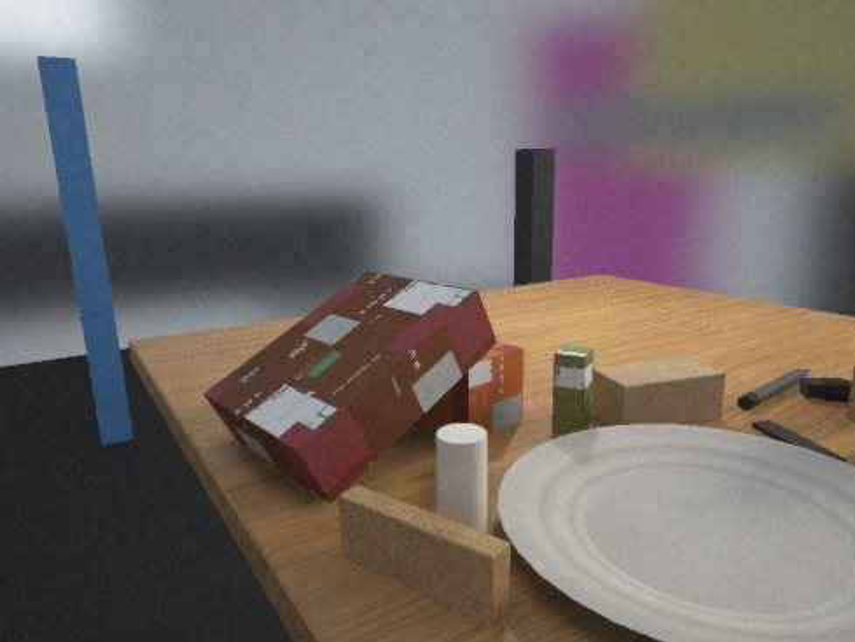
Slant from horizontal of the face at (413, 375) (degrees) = 90
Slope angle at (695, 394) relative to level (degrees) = 90
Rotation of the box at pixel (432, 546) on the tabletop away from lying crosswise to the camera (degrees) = 38
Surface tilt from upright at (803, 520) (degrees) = 89
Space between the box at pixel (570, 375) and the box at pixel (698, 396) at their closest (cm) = 1.4
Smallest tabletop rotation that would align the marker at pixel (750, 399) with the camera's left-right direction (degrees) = 39
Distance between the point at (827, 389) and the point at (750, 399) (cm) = 8.1
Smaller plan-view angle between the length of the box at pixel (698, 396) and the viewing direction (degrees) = 74
